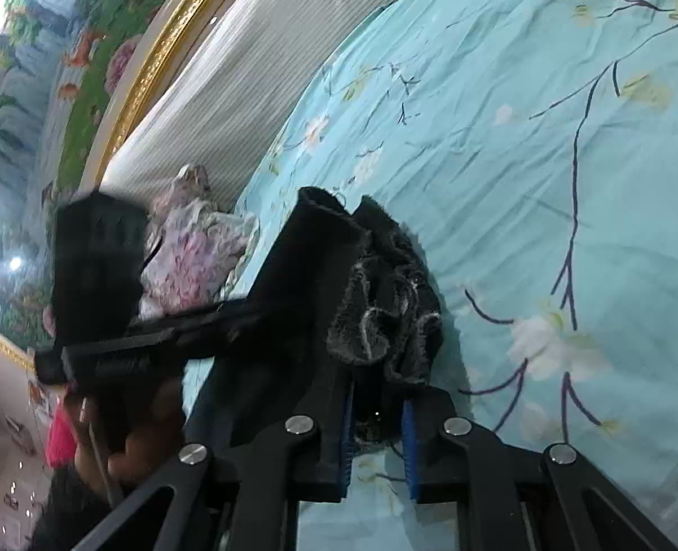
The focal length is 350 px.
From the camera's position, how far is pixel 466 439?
0.228ft

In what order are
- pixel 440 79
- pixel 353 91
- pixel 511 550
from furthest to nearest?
pixel 353 91 > pixel 440 79 > pixel 511 550

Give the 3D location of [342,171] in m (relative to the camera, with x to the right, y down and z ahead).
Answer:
(0.003, -0.104, 0.336)

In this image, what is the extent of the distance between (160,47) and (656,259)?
1.005m

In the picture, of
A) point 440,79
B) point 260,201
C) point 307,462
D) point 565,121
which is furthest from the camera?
point 260,201

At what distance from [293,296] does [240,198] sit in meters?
0.581

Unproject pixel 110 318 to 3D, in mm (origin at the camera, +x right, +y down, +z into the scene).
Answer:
(-123, 23, 156)

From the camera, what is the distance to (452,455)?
7.0 centimetres

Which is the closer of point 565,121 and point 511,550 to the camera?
point 511,550

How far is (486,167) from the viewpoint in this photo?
0.421 feet

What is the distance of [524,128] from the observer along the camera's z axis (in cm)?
11.5

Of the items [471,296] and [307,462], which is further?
[471,296]

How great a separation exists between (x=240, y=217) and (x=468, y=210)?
603 mm

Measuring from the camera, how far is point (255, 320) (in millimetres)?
159

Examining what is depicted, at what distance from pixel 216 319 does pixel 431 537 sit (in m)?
0.127

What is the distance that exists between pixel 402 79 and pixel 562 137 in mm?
249

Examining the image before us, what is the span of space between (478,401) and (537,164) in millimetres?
83

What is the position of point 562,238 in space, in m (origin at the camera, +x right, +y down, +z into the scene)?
(0.064, -0.010, 0.084)

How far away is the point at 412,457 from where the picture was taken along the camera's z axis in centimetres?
7.2

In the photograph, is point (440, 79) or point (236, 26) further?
point (236, 26)

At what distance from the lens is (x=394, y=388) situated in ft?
0.310

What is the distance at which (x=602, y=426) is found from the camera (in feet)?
0.184

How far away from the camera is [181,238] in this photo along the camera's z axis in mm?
656
